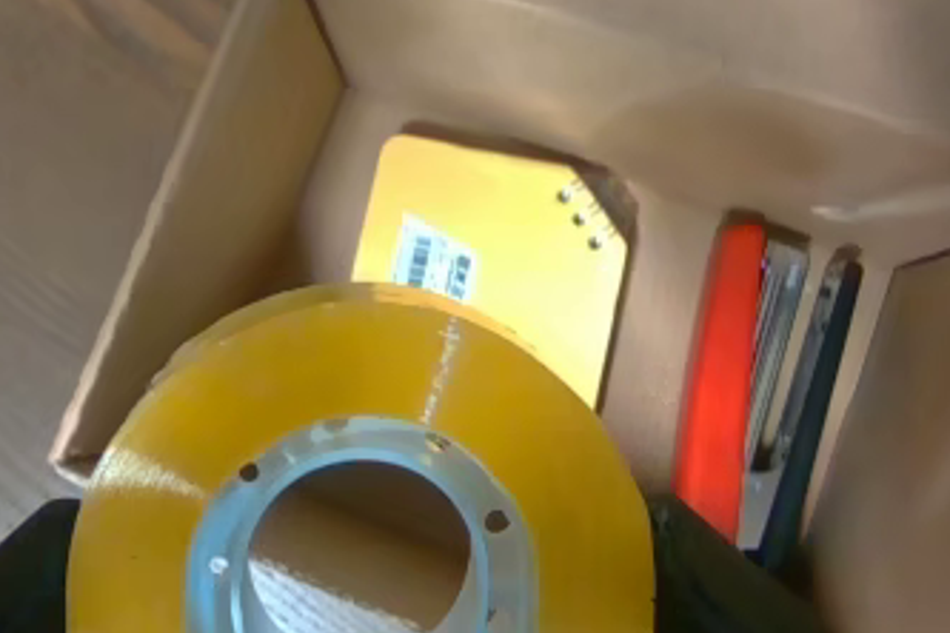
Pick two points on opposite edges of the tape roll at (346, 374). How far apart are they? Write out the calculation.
Real size ≈ 4.8 cm
Opposite edges: (80, 518), (645, 515)
Size in pixels = √((645 − 80)² + (518 − 515)²) = 565 px
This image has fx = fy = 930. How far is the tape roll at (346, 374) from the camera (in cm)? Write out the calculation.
Distance = focal length × real size / size in pixels = 930 × 4.8 / 565 = 7.9 cm
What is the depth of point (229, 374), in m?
0.08
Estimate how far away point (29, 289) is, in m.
0.32
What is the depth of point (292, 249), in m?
0.30
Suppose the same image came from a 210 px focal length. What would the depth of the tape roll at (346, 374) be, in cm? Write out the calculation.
Distance = focal length × real size / size in pixels = 210 × 4.8 / 565 = 1.8 cm
